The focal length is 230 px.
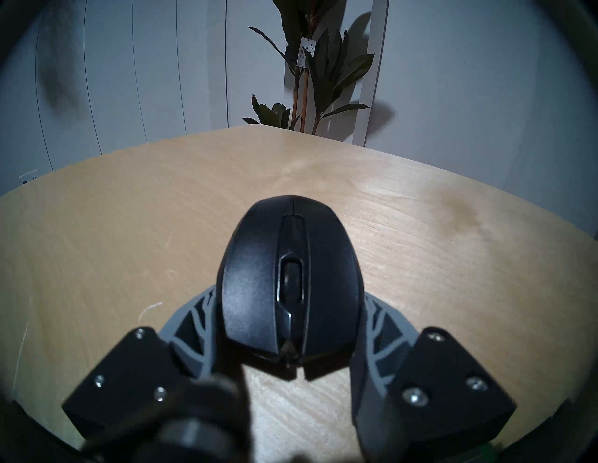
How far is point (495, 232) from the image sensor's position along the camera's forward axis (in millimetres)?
184

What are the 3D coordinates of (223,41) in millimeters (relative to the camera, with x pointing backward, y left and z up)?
(-1637, 582, 1552)

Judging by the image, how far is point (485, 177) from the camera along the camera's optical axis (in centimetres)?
101.0

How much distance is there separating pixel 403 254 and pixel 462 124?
1.239 meters

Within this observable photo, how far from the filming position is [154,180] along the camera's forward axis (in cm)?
23.6

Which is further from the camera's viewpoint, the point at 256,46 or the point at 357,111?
the point at 256,46

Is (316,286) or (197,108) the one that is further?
(197,108)

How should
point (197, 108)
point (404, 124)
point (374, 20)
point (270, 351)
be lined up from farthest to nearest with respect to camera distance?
point (197, 108) > point (404, 124) > point (374, 20) > point (270, 351)

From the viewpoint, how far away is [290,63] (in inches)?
39.65

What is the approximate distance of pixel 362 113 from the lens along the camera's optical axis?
116.8cm

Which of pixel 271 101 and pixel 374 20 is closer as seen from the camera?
pixel 374 20

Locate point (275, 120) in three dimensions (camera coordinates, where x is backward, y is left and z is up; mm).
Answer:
(-1003, 86, 496)

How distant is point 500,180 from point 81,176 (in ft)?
4.865

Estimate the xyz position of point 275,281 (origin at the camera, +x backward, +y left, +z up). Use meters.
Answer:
(-0.084, 0.007, -0.019)

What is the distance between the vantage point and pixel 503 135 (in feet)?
2.882

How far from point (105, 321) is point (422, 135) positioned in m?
1.401

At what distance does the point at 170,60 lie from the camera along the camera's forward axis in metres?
1.689

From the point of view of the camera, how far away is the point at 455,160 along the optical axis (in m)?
1.074

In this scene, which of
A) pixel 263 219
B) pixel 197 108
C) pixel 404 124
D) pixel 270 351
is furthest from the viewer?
pixel 197 108

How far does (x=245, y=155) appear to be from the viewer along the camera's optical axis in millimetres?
318

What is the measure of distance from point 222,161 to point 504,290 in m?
0.314

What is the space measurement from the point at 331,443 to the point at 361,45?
52.42 inches

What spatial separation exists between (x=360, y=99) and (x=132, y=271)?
1.276 metres
